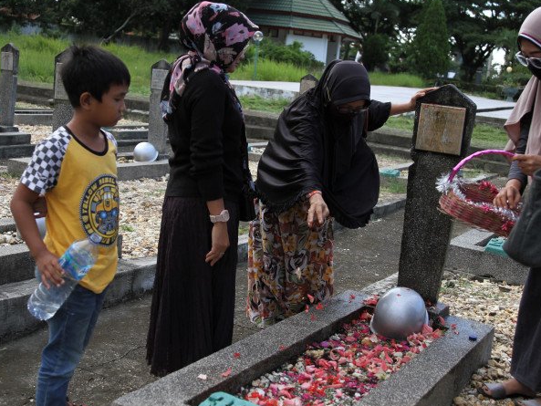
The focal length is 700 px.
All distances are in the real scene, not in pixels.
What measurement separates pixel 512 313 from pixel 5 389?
366 centimetres

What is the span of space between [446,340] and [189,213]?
166 centimetres

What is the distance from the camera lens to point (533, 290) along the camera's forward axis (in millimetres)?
3509

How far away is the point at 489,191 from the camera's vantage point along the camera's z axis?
4.01 meters

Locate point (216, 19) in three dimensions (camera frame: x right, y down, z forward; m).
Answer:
(-0.24, -0.82, 3.09)

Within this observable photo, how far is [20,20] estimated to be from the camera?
30296 millimetres

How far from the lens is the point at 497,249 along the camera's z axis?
6376mm

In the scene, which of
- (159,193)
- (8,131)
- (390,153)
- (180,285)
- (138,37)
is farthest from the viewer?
(138,37)

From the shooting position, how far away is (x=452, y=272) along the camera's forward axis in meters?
6.55

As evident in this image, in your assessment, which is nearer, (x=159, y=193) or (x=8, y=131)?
(x=159, y=193)

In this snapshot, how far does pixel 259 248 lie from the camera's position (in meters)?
4.23

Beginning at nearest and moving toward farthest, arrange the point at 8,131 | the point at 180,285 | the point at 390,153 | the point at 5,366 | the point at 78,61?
1. the point at 78,61
2. the point at 180,285
3. the point at 5,366
4. the point at 8,131
5. the point at 390,153

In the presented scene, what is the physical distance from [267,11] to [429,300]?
3890 cm

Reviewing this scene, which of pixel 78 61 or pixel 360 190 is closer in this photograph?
pixel 78 61

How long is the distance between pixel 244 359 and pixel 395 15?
157 ft

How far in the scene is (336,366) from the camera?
12.1 feet

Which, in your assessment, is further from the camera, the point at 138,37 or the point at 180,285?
the point at 138,37

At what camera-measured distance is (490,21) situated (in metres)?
48.4

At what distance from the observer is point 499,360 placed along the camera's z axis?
13.9 feet

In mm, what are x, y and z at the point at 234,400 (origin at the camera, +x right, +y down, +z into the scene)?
(-141, 763, 2678)

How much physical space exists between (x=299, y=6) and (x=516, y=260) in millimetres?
40291

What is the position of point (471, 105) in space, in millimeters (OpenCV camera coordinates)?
(1192, -580, 4131)

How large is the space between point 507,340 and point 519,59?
78.0 inches
